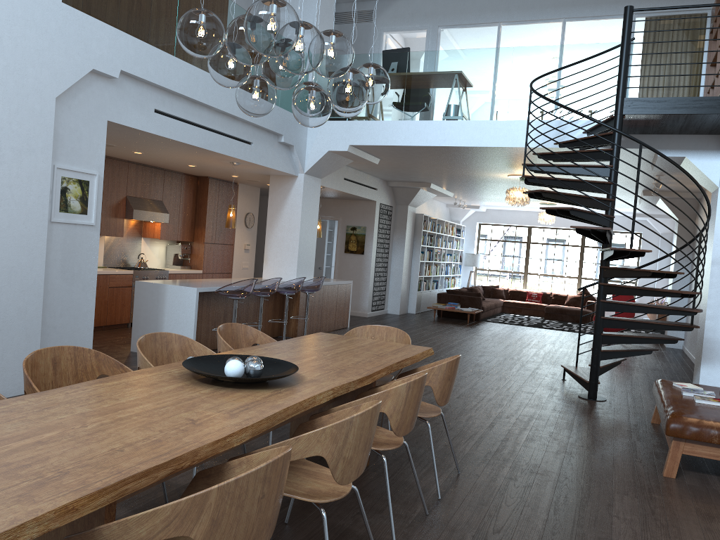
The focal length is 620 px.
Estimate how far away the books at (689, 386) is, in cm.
561.1
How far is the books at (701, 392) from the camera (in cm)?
529.6
